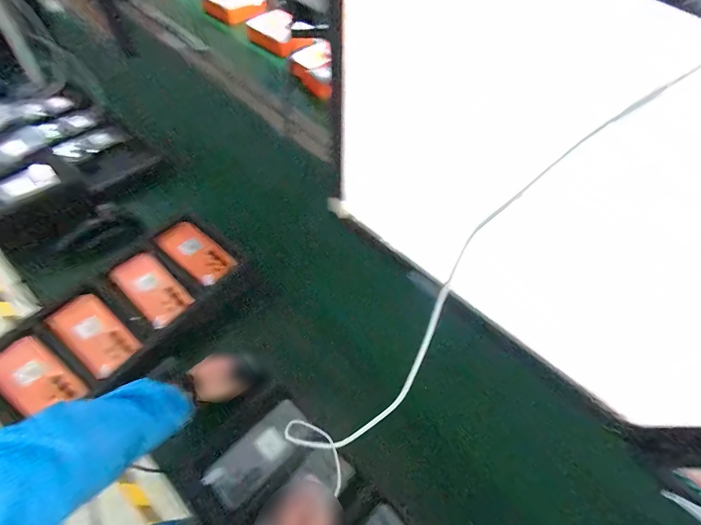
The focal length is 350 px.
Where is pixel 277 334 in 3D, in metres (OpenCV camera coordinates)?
(-0.147, 0.146, 0.716)

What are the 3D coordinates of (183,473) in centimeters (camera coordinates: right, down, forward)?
(-26.2, 33.1, 55.2)

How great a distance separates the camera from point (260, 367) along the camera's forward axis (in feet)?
2.21

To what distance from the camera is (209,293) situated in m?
0.74

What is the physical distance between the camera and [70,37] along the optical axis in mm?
884

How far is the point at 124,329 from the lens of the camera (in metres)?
0.66

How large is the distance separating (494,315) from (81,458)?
46.1cm

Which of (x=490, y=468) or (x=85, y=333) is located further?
(x=85, y=333)

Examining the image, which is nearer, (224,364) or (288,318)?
(224,364)

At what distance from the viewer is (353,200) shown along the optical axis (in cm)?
38.5

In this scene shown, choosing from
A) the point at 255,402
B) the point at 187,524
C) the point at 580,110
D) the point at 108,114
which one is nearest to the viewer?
the point at 580,110

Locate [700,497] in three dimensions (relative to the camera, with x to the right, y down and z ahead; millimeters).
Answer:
(288, 194, 290)

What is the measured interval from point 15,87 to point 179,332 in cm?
109.3

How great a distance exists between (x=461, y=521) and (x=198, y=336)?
55.5cm

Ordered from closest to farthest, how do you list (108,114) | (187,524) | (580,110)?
(580,110) → (187,524) → (108,114)

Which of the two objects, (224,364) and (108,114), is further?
(108,114)

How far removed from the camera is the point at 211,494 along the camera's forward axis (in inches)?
21.42

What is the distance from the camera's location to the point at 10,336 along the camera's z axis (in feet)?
2.04

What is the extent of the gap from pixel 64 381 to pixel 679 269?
0.84m

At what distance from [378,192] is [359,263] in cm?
36.5

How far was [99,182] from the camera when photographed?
0.87 metres

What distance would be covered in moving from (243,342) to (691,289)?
0.66 m

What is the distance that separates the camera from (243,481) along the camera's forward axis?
0.56m
